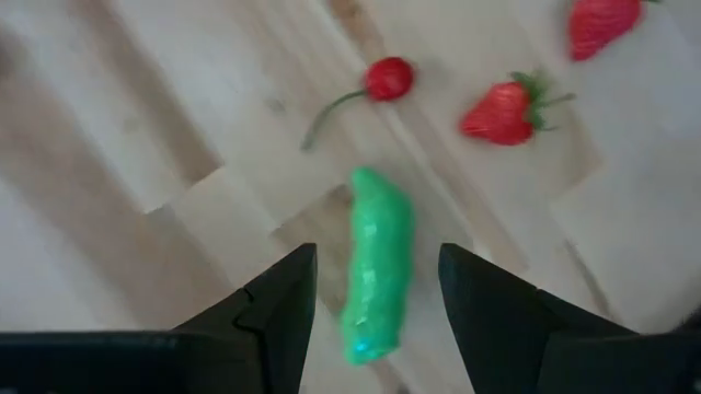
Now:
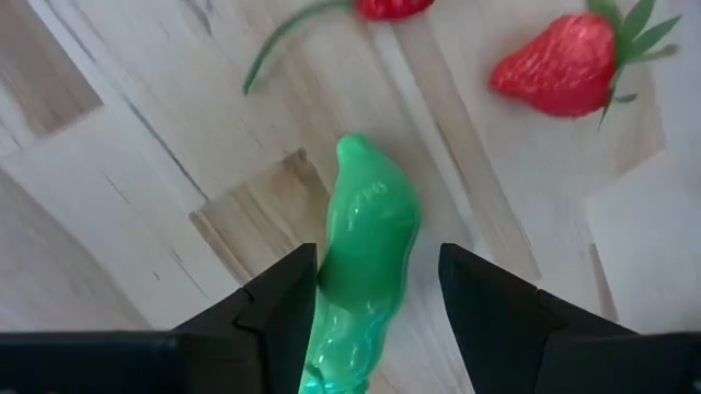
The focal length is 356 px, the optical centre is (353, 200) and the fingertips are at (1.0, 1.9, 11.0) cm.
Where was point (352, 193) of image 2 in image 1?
[365, 207]
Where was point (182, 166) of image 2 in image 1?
[266, 200]
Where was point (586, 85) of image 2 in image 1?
[514, 122]
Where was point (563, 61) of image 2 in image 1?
[497, 110]
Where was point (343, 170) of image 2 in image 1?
[358, 192]
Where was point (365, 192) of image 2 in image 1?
[375, 206]
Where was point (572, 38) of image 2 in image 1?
[500, 96]
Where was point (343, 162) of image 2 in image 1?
[357, 186]
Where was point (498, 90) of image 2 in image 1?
[467, 133]
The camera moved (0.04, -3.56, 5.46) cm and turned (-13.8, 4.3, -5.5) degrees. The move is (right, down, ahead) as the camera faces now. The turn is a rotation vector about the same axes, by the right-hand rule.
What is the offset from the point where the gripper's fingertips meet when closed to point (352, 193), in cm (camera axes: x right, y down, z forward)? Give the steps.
In image 1: (365, 207)
Lens distortion: small
Corrected for the turn = (365, 207) rotated by (13.8, -4.3, 5.5) degrees = (342, 120)
Parallax in y = 120 − 193 = -73 px
Pixels from centre = 120 − 200 = -80 px
Depth = (focal length × move down − pixels from centre × move ahead) ÷ parallax = (356 × (-3.56) − (-80) × 5.46) ÷ (-73) = (-1267.36 − (-436.8)) ÷ (-73) = -830.56 ÷ (-73) = 11.4 cm
Right of the camera = (x − centre x) × depth ÷ focal length = (352 − 353) × 11.4 ÷ 356 = 0.0 cm
Down from the camera = (y − centre y) × depth ÷ focal length = (193 − 200) × 11.4 ÷ 356 = -0.2 cm
Offset = (right, down, depth) − fingertips = (0.0, -0.2, 11.4) − (1.0, 1.9, 11.0) = (-1.0, -2.1, 0.4) cm
Would the fingertips close on that exact spot? no
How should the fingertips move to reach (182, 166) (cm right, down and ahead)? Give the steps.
In image 1: (266, 200)
Lens distortion: small
Corrected for the turn = (266, 200) rotated by (13.8, -4.3, 5.5) degrees = (238, 101)
Parallax in y = 101 − 166 = -65 px
Pixels from centre = 101 − 200 = -99 px
Depth = (focal length × move down − pixels from centre × move ahead) ÷ parallax = (356 × (-3.56) − (-99) × 5.46) ÷ (-65) = (-1267.36 − (-540.54)) ÷ (-65) = -726.82 ÷ (-65) = 11.2 cm
Right of the camera = (x − centre x) × depth ÷ focal length = (182 − 353) × 11.2 ÷ 356 = -5.4 cm
Down from the camera = (y − centre y) × depth ÷ focal length = (166 − 200) × 11.2 ÷ 356 = -1.1 cm
Offset = (right, down, depth) − fingertips = (-5.4, -1.1, 11.2) − (1.0, 1.9, 11.0) = (-6.4, -3.0, 0.2) cm
Would the fingertips close on that exact spot? no
